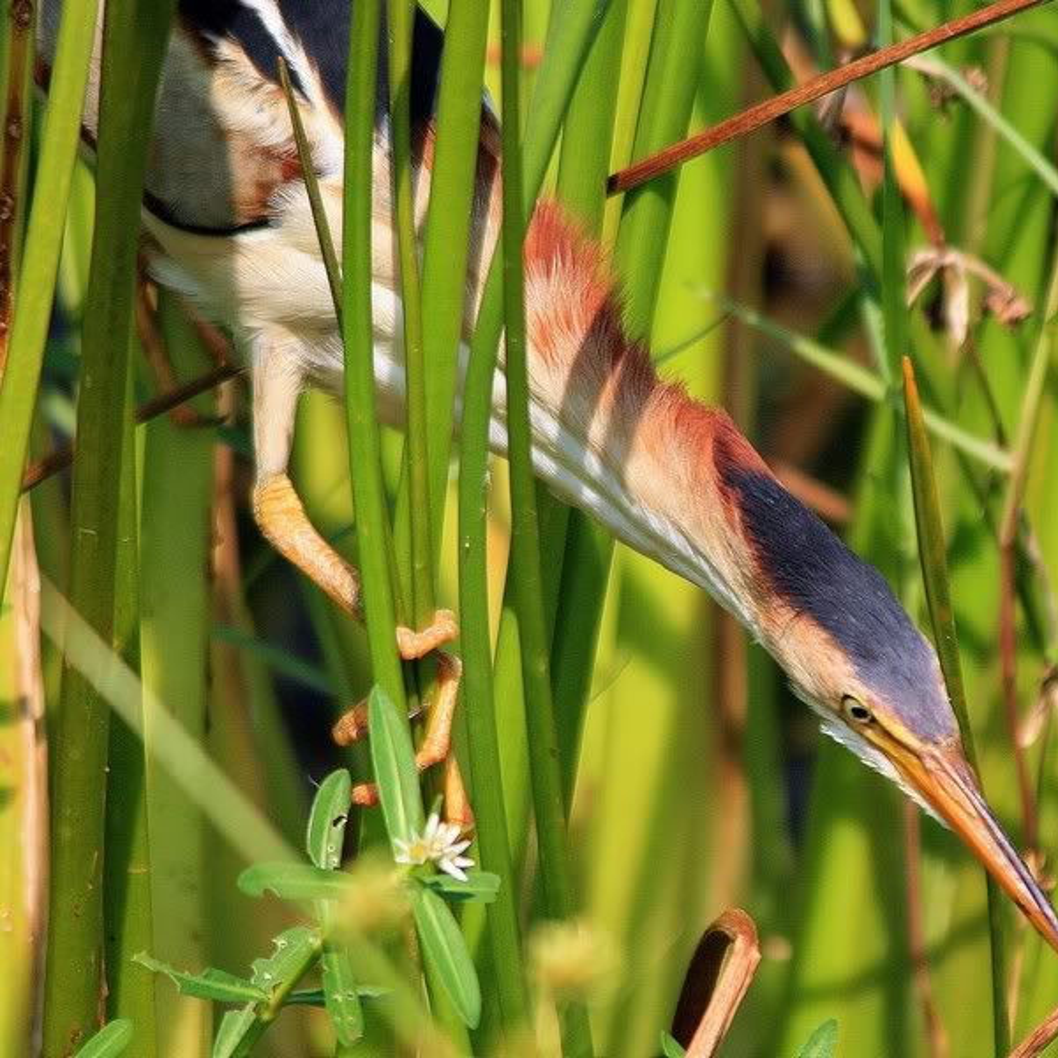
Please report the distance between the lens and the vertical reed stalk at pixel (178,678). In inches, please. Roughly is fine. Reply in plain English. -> The vertical reed stalk at pixel (178,678) sits 17 inches from the camera.
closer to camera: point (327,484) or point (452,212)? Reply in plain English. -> Of point (452,212) and point (327,484), the one nearer the lens is point (452,212).
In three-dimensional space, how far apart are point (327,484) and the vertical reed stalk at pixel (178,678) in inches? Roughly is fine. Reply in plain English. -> The distance of point (327,484) from the vertical reed stalk at pixel (178,678) is about 3 inches.
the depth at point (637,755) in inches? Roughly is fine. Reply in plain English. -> The camera sees point (637,755) at a depth of 19 inches.
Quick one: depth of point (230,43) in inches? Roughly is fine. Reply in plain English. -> The distance from the camera to point (230,43) comes out to 17 inches.
